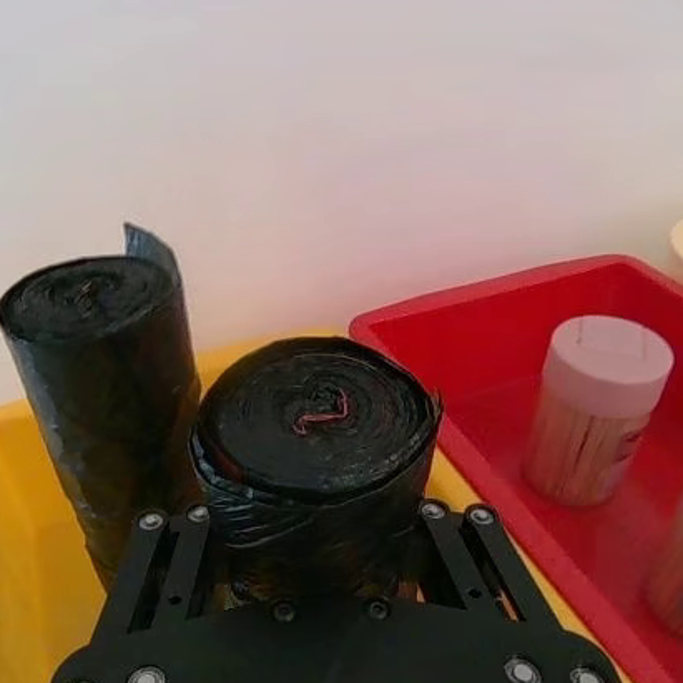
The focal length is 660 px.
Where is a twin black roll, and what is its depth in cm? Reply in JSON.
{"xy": [97, 374], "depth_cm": 17.5}
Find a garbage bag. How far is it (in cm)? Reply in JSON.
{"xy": [313, 424], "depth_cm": 13.9}
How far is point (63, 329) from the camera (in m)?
0.173
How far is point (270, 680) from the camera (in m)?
0.106
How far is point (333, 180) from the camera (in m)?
0.368
